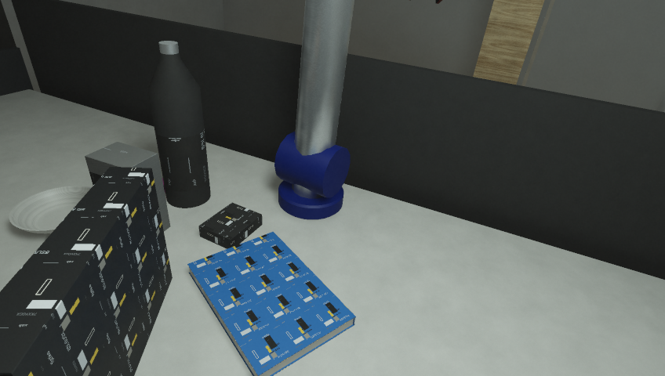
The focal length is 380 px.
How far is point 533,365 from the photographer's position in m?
0.531

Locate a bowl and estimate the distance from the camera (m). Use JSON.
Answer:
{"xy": [46, 208], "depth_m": 0.724}

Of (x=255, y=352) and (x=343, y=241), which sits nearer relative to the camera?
(x=255, y=352)

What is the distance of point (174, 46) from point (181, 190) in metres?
0.268

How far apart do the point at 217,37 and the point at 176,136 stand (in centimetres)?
35.3

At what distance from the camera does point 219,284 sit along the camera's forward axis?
583mm

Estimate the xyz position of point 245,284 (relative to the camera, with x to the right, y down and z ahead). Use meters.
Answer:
(-0.133, 0.149, 0.588)

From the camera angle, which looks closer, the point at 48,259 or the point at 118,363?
the point at 48,259

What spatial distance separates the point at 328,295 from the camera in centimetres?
58.3

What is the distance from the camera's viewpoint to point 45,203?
72.8cm

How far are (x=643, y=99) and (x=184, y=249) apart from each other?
2.639 m

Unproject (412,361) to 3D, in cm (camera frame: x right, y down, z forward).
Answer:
(10.9, 23.6, 52.1)

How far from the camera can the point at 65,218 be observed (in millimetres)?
404

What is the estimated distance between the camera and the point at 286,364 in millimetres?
499

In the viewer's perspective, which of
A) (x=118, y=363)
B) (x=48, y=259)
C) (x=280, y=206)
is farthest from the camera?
(x=280, y=206)

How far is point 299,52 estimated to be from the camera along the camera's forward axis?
85.0 cm

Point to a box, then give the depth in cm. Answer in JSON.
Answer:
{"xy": [230, 225], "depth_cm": 69.5}

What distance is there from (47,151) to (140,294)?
66.2 cm

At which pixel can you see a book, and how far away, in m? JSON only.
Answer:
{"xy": [269, 303], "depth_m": 0.560}

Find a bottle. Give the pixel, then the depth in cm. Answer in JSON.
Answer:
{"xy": [179, 130], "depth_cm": 68.7}

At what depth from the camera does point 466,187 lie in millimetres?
833
